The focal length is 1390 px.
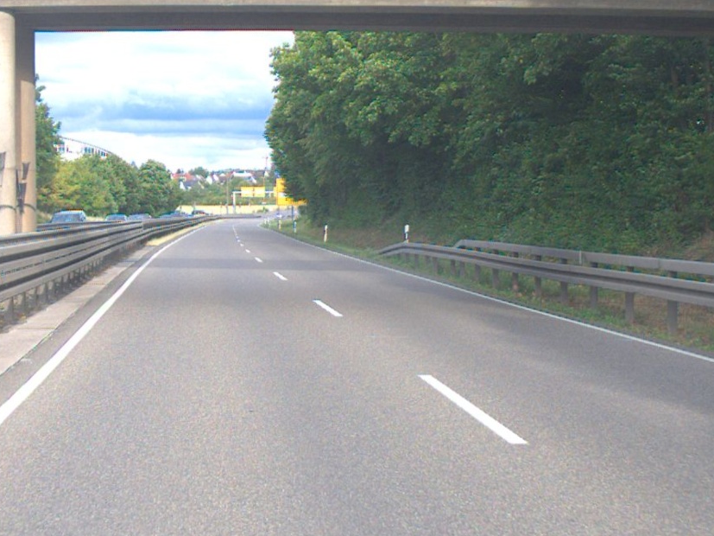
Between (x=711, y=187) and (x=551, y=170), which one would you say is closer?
(x=711, y=187)

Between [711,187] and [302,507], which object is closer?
[302,507]

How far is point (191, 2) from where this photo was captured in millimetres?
23260

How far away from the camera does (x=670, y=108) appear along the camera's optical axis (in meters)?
33.6

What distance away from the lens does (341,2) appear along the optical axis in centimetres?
2332

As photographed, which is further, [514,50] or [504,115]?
[504,115]

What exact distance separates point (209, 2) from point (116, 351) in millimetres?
9613

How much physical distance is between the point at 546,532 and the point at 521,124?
1667 inches

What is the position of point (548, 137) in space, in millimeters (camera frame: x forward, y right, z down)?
(45175, 6127, -3979)

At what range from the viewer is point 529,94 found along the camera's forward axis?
42424 millimetres

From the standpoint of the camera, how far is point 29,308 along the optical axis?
69.6ft

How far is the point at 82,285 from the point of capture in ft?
93.2

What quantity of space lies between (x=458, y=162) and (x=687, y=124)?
21.2 m

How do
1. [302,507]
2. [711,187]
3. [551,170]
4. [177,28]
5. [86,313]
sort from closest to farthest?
[302,507] → [86,313] → [177,28] → [711,187] → [551,170]

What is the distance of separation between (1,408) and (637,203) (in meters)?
27.5

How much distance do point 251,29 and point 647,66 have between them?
12190 mm

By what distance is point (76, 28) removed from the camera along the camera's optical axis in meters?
26.2

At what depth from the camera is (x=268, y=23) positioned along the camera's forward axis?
26.1 m

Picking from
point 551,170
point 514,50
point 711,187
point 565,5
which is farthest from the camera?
point 551,170

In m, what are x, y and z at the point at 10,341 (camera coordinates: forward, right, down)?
(16.27, -4.09, 0.83)

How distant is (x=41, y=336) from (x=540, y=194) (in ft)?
95.3

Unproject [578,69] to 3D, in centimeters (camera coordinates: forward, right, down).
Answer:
(4140, 651, -555)

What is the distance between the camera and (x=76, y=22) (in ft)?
85.1
